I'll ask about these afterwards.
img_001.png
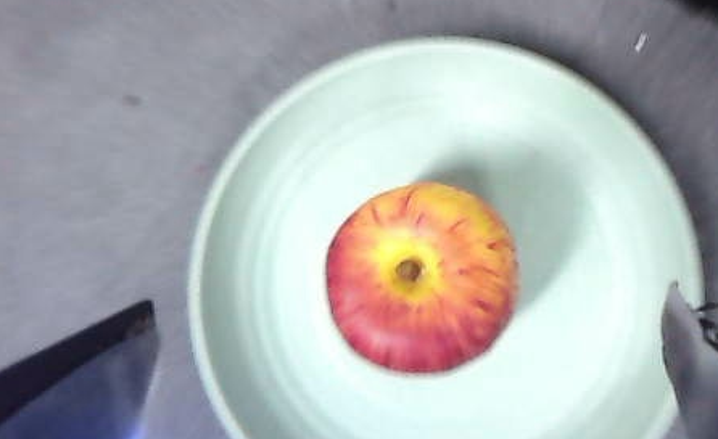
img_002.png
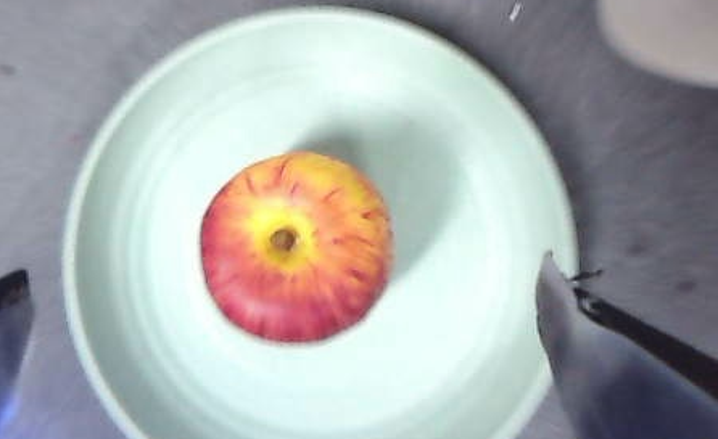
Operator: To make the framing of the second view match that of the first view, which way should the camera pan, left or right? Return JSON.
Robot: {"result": "left"}
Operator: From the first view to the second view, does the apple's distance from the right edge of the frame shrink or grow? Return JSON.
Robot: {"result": "grow"}
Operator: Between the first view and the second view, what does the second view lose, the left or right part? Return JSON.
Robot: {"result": "left"}
